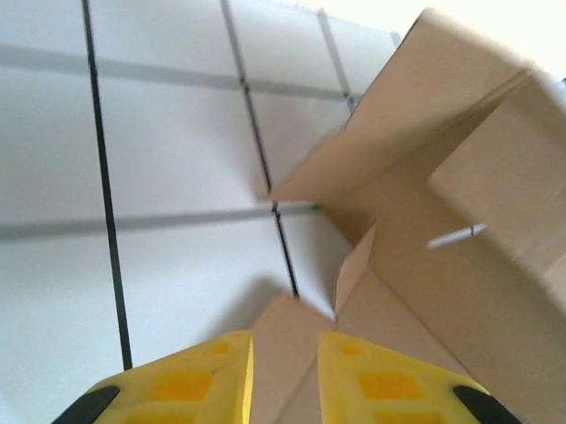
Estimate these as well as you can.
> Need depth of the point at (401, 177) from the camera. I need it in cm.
20.2 cm.
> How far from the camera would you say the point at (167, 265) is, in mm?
194 mm.
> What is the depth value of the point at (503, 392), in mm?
251 mm.
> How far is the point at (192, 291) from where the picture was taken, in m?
0.195 m.
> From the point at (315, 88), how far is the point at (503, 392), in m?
0.267 m.
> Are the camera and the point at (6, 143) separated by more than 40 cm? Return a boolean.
False
